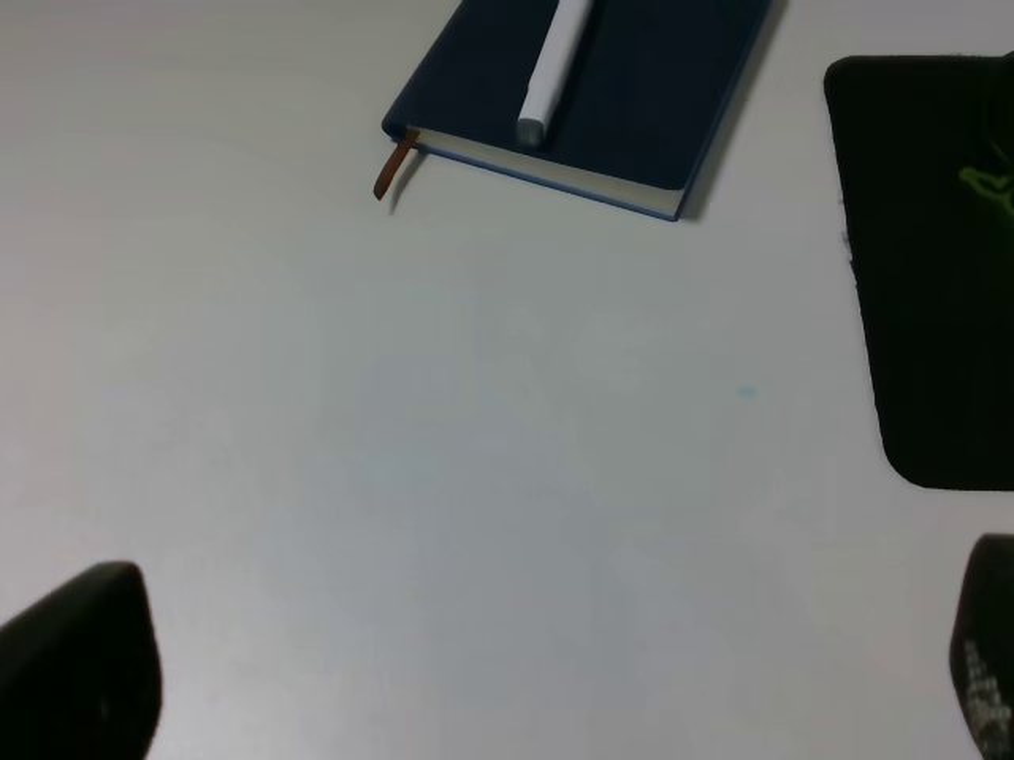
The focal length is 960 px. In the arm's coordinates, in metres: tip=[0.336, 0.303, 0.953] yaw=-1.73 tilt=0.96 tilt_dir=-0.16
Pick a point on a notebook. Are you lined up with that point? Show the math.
Notebook: at (656, 67)
Going straight down, the gripper lands: below the image
Gap right in the image ≈ 0.070 m
Gap up in the image ≈ 0.352 m
Image right, in the arm's axes = (cos(yaw), sin(yaw)) = (cos(-1.73), sin(-1.73)) = (-0.159, -0.987)
Image up, in the arm's axes = (-sin(yaw), cos(yaw)) = (0.987, -0.159)
Move = gap right × image right + gap up × image up = 0.070 × (-0.159, -0.987) + 0.352 × (0.987, -0.159) = (0.336, -0.125) m
Target = tip + move = (0.336, 0.303) + (0.336, -0.125) = (0.672, 0.178) m
Length of the move = √(0.336² + (-0.125)²) = 0.358 m
Lined up (within 0.02 m)? 0.358 ≥ 0.02, so no
